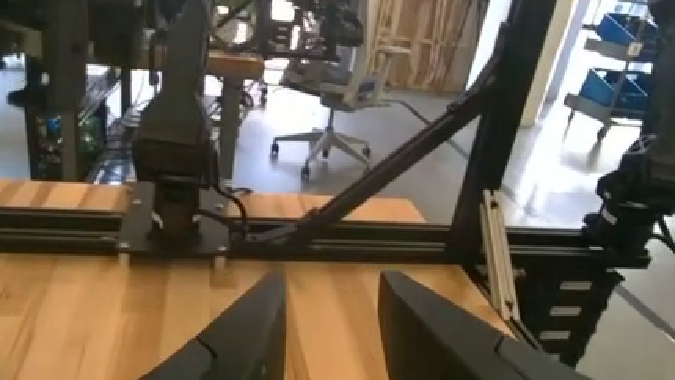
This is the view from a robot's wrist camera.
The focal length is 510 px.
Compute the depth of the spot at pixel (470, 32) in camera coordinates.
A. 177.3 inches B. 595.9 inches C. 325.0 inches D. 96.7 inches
A. 177.3 inches
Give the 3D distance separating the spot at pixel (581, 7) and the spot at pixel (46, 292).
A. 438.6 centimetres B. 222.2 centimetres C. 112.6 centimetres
A. 438.6 centimetres
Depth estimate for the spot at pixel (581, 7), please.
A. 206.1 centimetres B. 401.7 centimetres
B. 401.7 centimetres
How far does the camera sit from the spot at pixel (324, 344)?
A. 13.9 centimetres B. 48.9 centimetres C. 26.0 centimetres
B. 48.9 centimetres
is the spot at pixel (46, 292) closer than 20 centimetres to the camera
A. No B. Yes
A. No
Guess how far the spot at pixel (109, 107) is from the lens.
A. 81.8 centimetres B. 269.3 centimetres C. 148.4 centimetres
B. 269.3 centimetres
